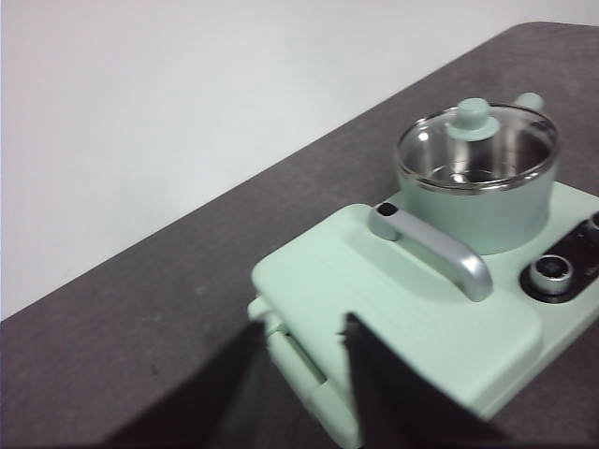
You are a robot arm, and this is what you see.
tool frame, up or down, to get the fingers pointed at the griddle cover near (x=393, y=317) Down.
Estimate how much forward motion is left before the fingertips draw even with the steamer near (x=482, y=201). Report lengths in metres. 0.268 metres.
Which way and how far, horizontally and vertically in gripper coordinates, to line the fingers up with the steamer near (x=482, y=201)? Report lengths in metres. 0.160 metres to the right and 0.046 metres down.
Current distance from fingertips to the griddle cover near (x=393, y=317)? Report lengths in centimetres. 26.1 centimetres.
